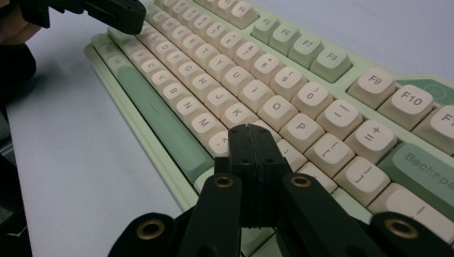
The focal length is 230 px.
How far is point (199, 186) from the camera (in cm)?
12.2
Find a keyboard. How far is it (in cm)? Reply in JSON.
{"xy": [223, 66], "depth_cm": 16.4}
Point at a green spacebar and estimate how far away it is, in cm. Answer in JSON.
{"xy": [194, 162], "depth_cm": 13.2}
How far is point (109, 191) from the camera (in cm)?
16.3
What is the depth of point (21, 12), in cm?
17.9
